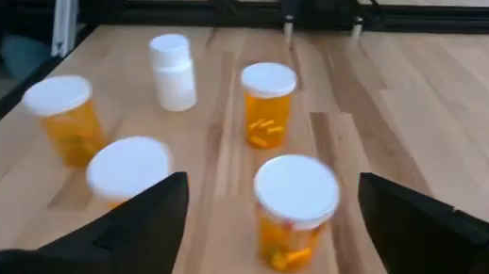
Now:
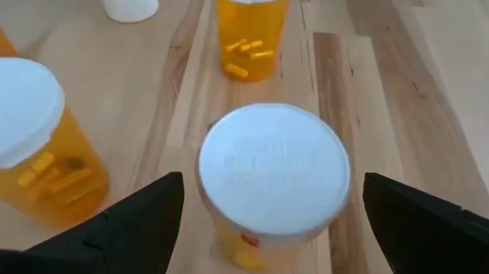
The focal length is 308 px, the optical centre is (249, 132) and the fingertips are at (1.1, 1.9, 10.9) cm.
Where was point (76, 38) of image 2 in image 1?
[141, 123]
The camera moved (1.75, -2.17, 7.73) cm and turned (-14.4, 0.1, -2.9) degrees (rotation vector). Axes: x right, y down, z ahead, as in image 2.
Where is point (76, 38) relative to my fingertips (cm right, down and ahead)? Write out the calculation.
Same point in image 1: (141, 123)
Lens distortion: small
Without the rotation = (141, 123) rotated by (14.4, -0.1, 2.9) degrees = (138, 37)
Shift in x = 138 - 76 = 62 px
Pixels from centre = 138 - 249 = -111 px
Depth = (focal length × move right - pixels from centre × move ahead) / shift = (308 × 1.75 - (-111) × 7.73) / 62 = (539 - (-858.03)) / 62 = 1397.03 / 62 = 22.5 cm
Right of the camera = (x - centre x) × depth / focal length = (76 - 249) × 22.5 / 308 = -12.6 cm
Down from the camera = (y - centre y) × depth / focal length = (38 - 132) × 22.5 / 308 = -6.9 cm
From the fingertips = (right, down, depth) - fingertips = (-12.6, -6.9, 22.5) - (1.1, 1.9, 10.9) = (-13.7, -8.8, 11.6) cm
Would closing now pinch that exact spot? no
